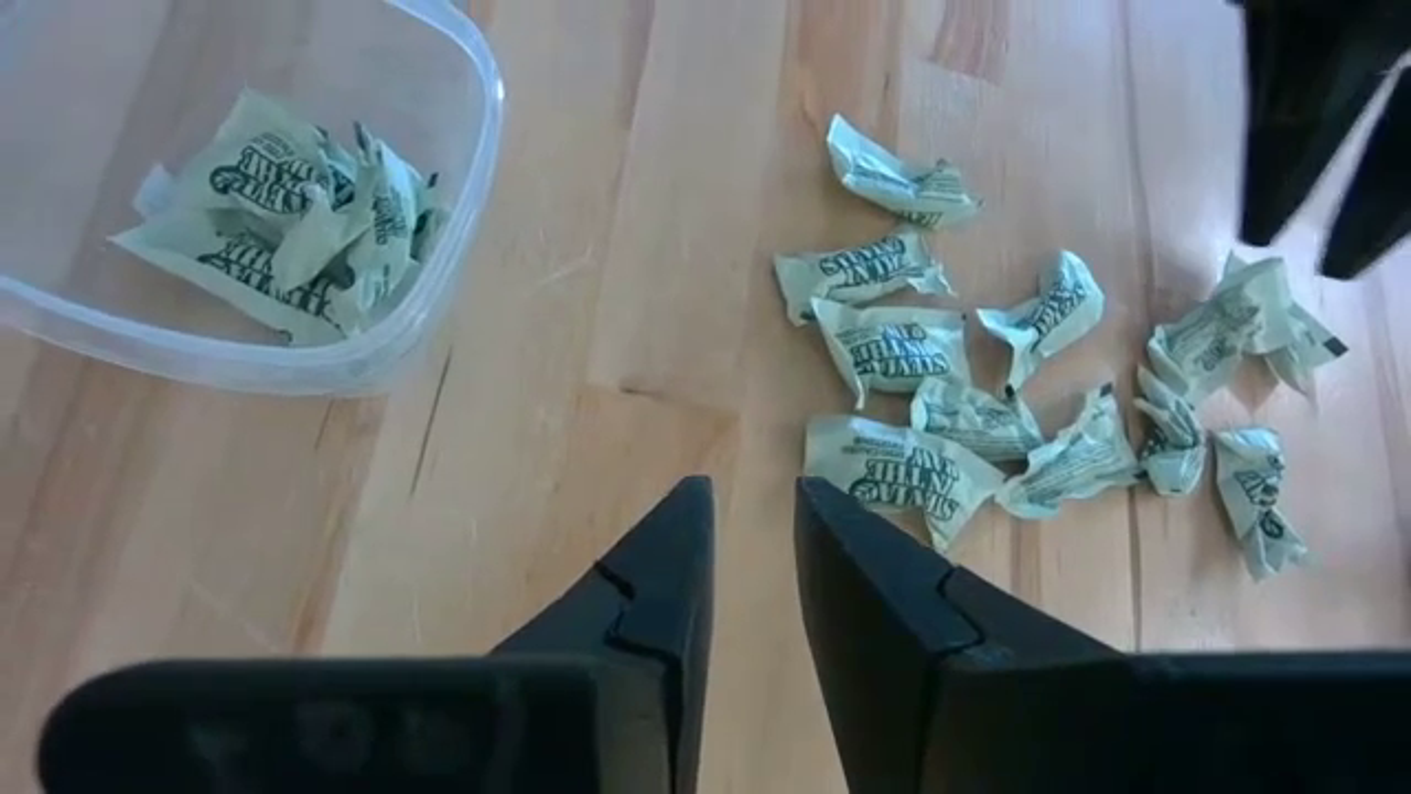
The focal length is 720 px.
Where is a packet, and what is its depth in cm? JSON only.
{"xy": [898, 466], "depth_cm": 19.1}
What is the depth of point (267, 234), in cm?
16.9
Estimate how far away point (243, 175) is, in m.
0.165
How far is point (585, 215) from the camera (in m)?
0.202
